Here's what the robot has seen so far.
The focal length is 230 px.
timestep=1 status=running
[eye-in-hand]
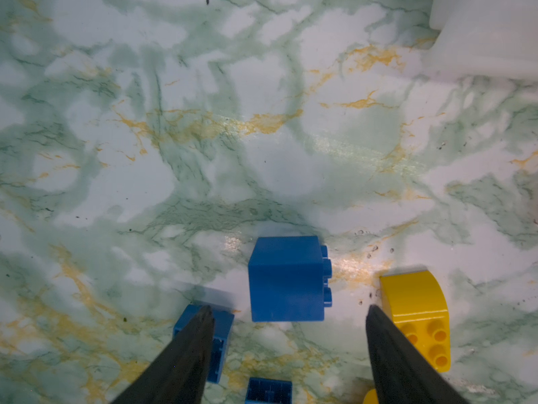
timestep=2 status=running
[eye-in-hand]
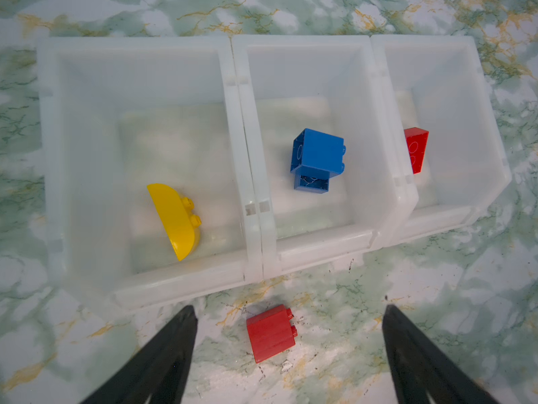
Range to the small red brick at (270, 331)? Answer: 0.21 m.
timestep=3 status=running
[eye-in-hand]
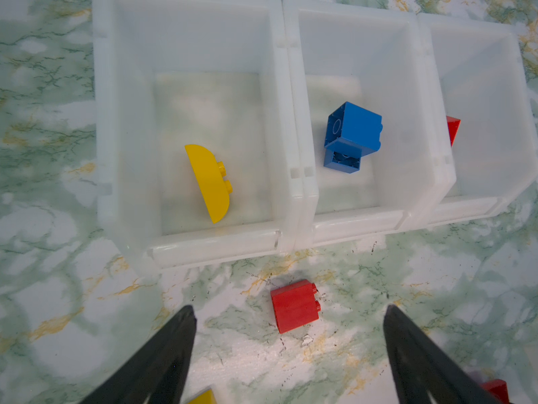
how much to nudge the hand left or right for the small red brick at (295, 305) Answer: Right: 0.01 m.
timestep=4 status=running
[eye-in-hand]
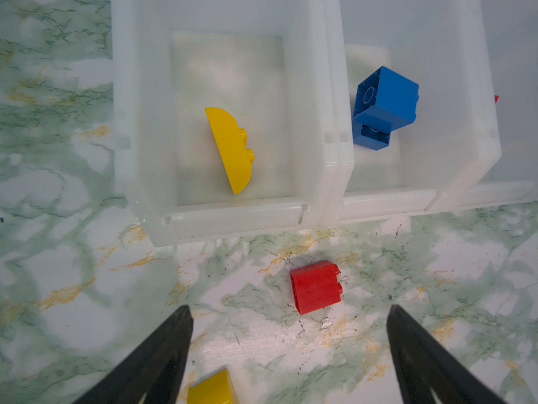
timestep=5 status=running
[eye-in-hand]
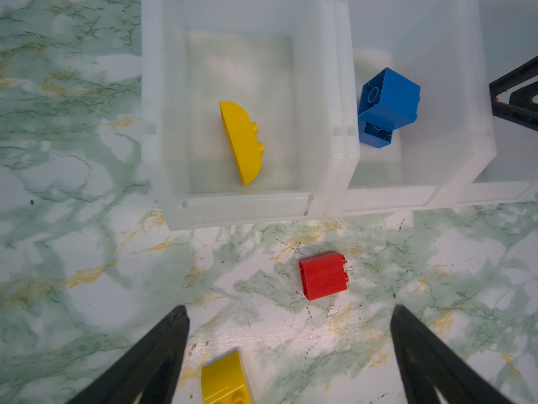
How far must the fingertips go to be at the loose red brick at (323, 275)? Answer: 0.12 m.
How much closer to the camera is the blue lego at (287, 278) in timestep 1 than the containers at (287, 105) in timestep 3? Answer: 0.04 m.
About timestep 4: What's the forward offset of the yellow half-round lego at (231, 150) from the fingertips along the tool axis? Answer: 0.10 m.
